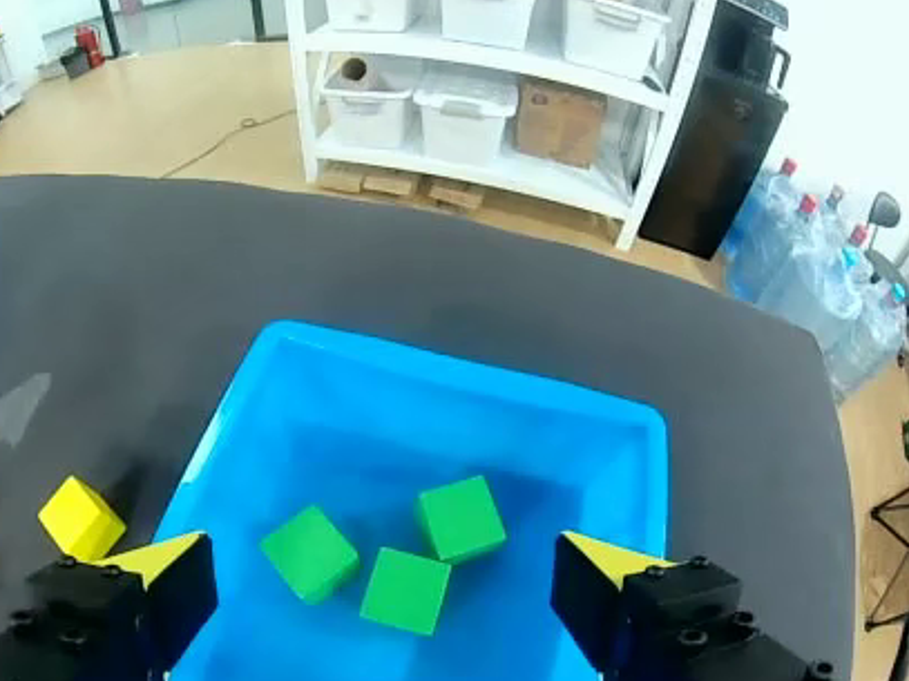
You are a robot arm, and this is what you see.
If the smooth green cube at [458, 514] were exchanged with the yellow cube at [81, 523], would the smooth green cube at [458, 514] have to travel leftward in the camera's view?
Answer: yes
If you cropped inward from the left edge of this photo, which would be cut off first, the yellow cube at [81, 523] or the smooth green cube at [458, 514]?
Answer: the yellow cube
